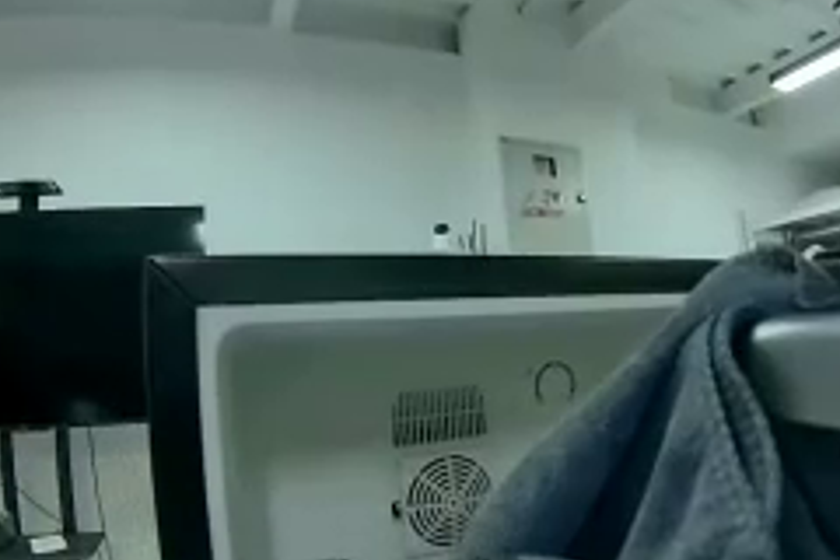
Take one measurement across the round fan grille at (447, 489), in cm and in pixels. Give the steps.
Physical size ≈ 7.9 cm
Endpoints: (418, 534), (468, 458)
Size in the image = √((468 - 418)² + (534 - 458)²) = 91 px
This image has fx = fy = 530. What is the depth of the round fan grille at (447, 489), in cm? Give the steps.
Depth = focal length × physical size / size in the image = 530 × 7.9 / 91 = 46.0 cm
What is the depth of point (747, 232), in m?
2.996
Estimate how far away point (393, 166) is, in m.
2.391
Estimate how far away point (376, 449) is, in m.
0.436
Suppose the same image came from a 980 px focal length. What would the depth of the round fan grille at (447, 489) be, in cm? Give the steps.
Depth = focal length × physical size / size in the image = 980 × 7.9 / 91 = 85.1 cm
